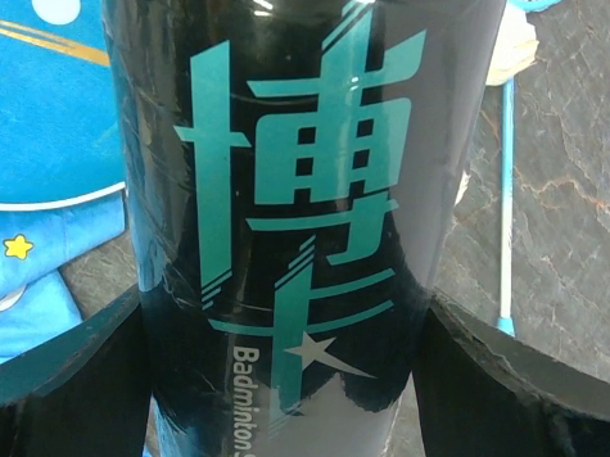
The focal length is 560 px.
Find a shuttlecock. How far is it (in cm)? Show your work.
Pixel: (515, 44)
Opposite edges: (508, 79), (523, 11)
Span in pixels = sqrt((523 - 508)**2 + (79 - 11)**2) = 70 px
Actual span ~ 3.8 cm
Depth = focal length * actual span / span in pixels = 560 * 3.8 / 70 = 30.4 cm
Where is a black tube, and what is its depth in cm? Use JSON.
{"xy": [299, 28], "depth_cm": 7.2}
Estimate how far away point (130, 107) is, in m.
0.087
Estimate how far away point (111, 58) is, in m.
0.088
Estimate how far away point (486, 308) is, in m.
0.396
